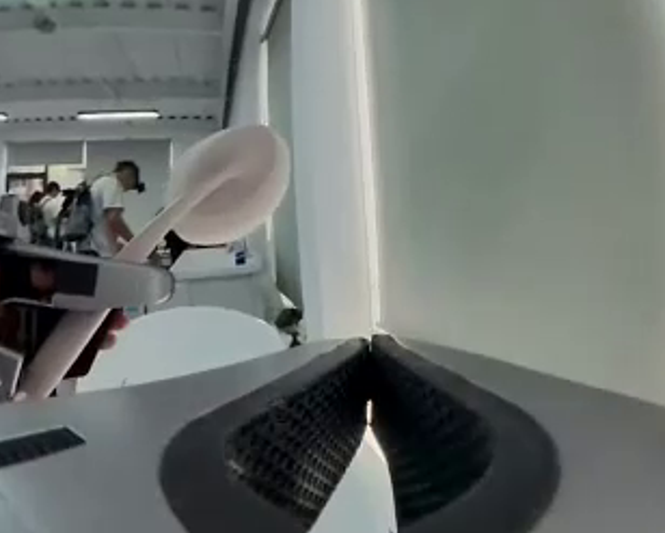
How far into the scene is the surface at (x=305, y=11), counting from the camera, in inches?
Estimated at 33 in.
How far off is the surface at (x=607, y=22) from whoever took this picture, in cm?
25 cm from the camera.
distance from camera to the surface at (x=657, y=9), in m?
Close to 0.19 m.
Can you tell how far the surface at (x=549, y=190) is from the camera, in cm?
41 cm, roughly.
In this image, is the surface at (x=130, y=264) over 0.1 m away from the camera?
yes
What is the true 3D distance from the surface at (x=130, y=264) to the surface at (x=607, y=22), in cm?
roughly 56 cm
